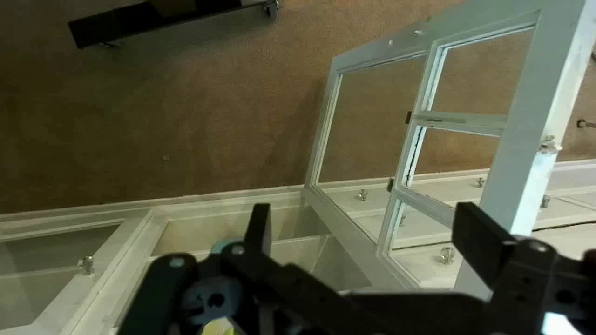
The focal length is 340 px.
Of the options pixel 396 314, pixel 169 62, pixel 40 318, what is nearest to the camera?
pixel 396 314

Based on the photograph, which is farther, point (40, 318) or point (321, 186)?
point (321, 186)

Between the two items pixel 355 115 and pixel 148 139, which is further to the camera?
pixel 355 115

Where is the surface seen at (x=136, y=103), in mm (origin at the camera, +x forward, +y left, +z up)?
(1137, 545, 220)

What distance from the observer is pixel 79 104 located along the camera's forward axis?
43.43 inches

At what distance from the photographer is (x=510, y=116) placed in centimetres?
38.0

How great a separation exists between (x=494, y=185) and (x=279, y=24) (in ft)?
3.250

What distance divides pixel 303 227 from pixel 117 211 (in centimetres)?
63.1

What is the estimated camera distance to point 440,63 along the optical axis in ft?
1.844

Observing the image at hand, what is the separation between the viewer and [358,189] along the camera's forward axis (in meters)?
1.256

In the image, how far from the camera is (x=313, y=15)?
1196mm

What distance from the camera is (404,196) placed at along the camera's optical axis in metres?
0.580

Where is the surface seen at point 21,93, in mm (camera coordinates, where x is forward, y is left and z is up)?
(1065, 868, 238)

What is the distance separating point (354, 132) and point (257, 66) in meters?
0.434

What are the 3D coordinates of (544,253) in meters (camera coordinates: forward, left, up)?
(0.112, -0.080, -0.028)

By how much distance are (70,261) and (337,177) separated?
35.23 inches

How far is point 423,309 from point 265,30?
1210 millimetres

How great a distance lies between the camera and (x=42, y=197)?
3.735 ft

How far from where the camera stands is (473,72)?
1247 mm

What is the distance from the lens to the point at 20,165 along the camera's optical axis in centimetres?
110.6

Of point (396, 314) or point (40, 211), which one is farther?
point (40, 211)

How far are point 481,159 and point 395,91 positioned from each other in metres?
0.501

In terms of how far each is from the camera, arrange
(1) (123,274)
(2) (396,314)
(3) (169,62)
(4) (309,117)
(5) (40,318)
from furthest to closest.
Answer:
(4) (309,117) → (3) (169,62) → (1) (123,274) → (5) (40,318) → (2) (396,314)
